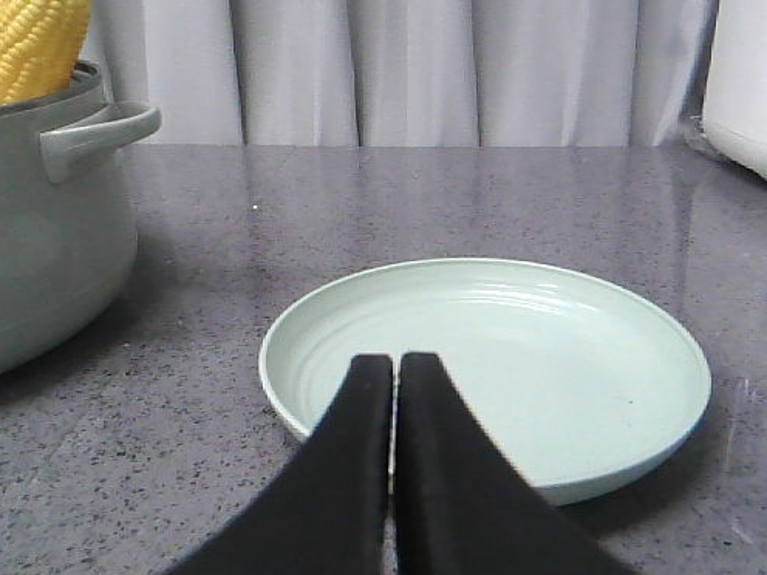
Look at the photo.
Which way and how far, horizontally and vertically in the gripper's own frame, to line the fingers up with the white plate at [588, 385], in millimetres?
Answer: 91 mm right; 128 mm down
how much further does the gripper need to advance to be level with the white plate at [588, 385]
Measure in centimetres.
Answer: 20 cm
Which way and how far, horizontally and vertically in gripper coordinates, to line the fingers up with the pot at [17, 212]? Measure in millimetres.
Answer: 166 mm left; 50 mm down
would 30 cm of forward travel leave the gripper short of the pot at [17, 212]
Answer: nope
